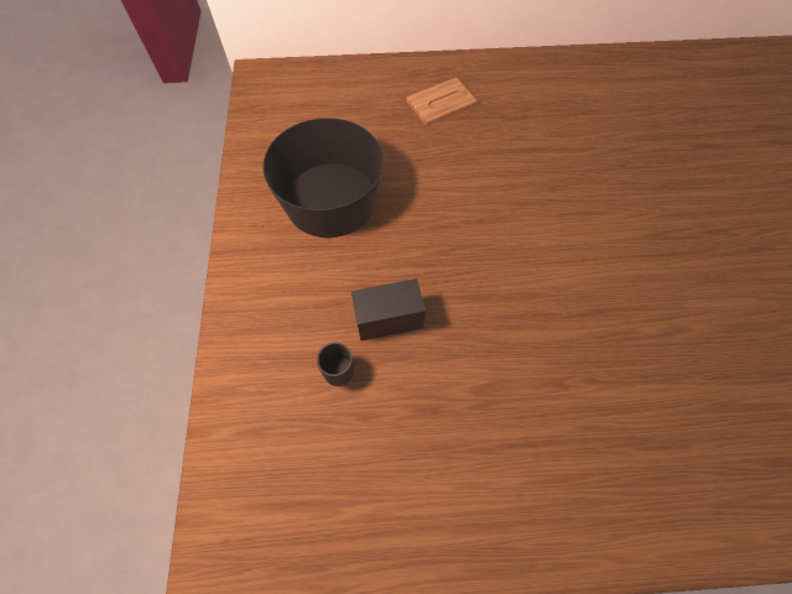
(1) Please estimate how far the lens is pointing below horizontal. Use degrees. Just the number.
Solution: 63
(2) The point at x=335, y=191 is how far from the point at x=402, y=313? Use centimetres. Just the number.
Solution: 22.9
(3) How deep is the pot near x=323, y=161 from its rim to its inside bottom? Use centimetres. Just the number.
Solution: 7.1
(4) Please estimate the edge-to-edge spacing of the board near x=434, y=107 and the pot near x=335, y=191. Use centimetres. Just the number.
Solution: 12.8
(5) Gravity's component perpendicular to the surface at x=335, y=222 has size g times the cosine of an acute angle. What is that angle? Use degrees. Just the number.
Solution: 81
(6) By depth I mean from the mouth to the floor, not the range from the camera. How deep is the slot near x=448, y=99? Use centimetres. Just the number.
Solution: 0.5
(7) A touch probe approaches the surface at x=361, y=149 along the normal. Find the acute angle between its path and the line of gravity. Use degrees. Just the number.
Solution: 81
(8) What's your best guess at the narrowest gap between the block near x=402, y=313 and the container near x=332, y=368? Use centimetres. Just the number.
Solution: 2.5
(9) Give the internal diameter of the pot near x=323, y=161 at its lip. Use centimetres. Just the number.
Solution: 14.4
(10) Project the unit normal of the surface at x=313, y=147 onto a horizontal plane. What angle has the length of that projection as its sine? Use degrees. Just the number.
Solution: 81
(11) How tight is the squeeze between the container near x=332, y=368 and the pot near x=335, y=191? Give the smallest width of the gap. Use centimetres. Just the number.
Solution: 15.4
